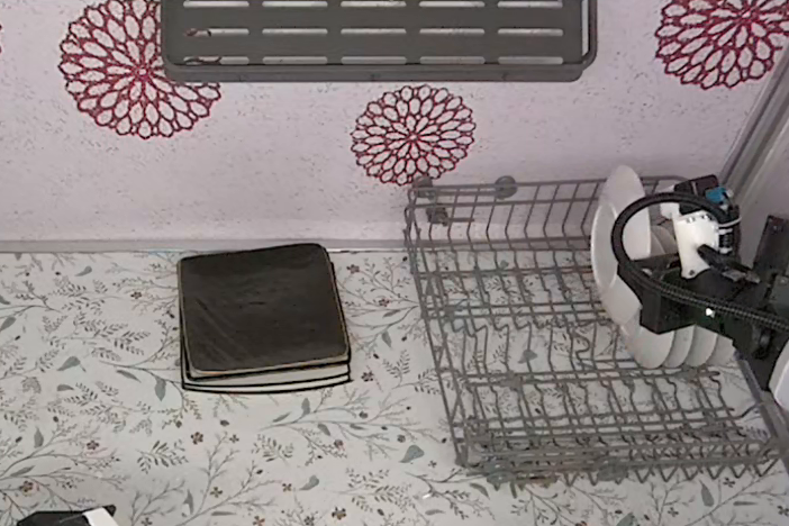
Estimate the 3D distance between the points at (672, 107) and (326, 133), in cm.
46.2
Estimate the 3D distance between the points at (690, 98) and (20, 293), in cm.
94.3
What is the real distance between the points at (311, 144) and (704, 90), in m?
0.517
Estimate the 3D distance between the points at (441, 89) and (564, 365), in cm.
39.8
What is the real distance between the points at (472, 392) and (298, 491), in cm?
26.5
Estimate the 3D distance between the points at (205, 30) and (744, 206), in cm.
79.2
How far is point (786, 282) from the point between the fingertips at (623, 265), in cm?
21.3
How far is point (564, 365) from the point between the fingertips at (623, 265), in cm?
22.9
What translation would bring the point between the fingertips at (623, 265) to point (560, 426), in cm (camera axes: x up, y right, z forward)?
-19.0, -2.1, 13.7
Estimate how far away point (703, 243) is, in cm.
78.7
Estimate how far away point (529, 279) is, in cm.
120.6
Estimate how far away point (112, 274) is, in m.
1.208
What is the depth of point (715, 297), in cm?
77.2
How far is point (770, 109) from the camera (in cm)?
107.8
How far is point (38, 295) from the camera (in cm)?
118.3
